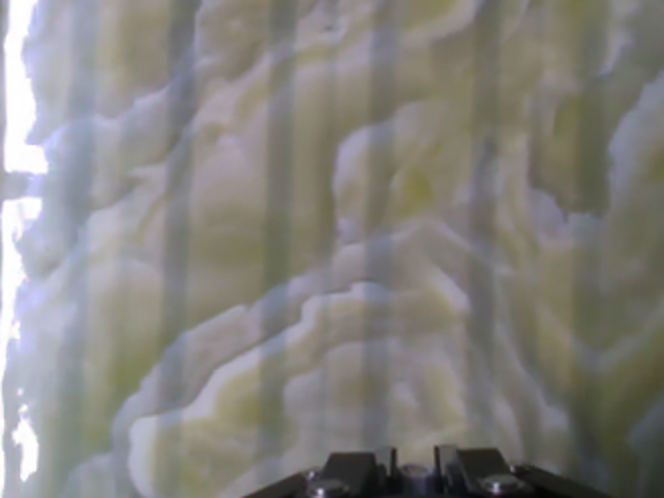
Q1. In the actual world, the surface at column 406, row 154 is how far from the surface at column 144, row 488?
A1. 15.7 cm.

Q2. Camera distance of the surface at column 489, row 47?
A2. 32.4 cm.

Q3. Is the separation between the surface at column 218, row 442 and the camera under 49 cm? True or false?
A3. True.

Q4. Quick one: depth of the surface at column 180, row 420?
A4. 34.9 cm.

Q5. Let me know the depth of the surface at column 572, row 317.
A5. 32.0 cm.

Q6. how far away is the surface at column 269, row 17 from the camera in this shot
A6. 33.9 cm.

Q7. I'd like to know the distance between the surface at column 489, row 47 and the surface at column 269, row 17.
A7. 8.2 cm.

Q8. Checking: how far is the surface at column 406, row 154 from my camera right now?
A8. 33.0 cm.

